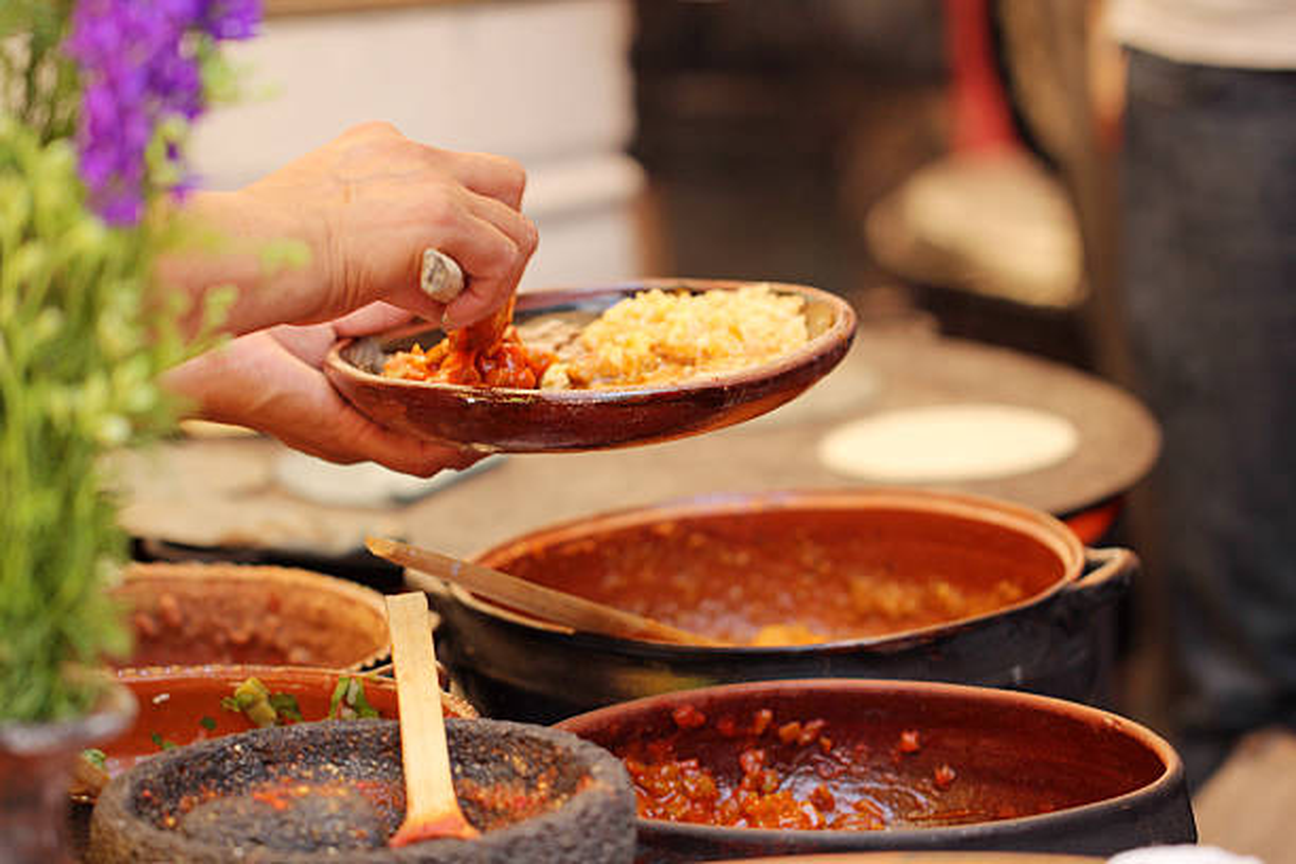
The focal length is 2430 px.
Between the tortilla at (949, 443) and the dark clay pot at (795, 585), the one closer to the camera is the dark clay pot.
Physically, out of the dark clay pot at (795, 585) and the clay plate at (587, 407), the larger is the dark clay pot.
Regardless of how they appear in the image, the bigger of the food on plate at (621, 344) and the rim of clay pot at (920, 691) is the rim of clay pot.
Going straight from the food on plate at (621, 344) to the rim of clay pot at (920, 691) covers 8.3 in.
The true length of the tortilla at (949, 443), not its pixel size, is 6.8 in.
